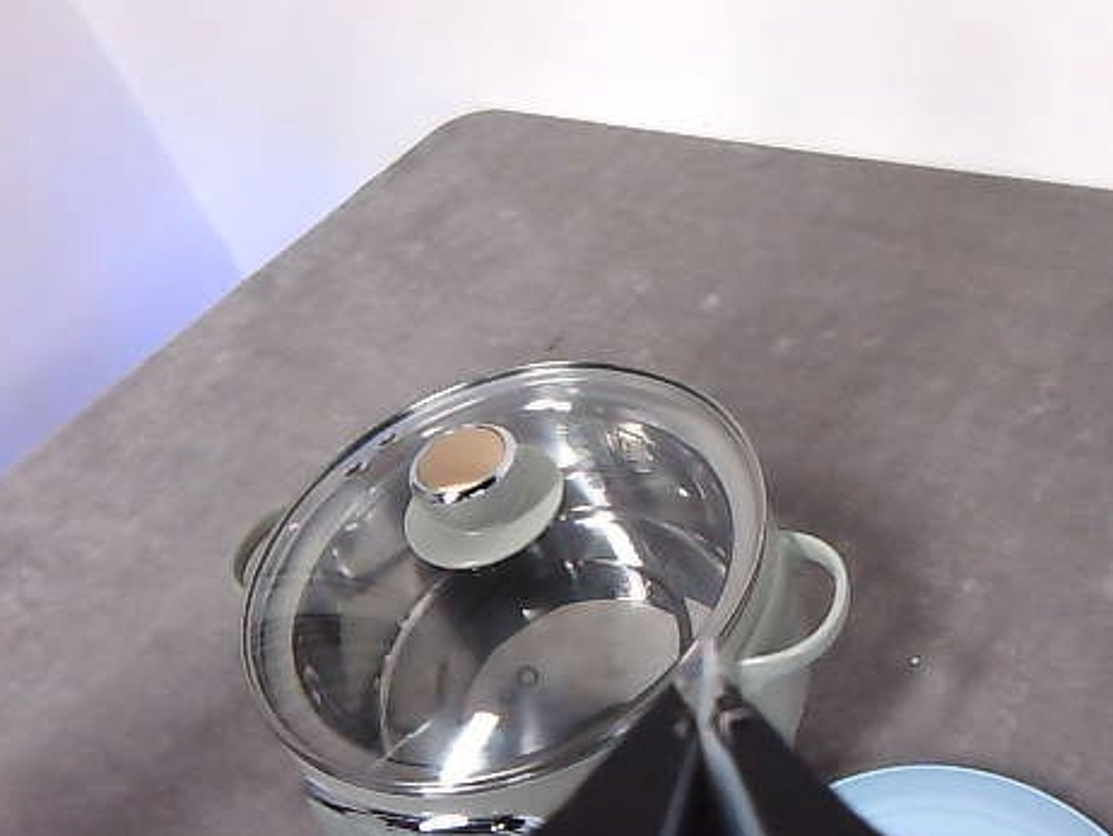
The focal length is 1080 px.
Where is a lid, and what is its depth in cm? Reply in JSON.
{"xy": [483, 591], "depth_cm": 58.3}
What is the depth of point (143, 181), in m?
1.51
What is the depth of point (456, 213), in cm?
96.7
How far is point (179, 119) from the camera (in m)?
1.45
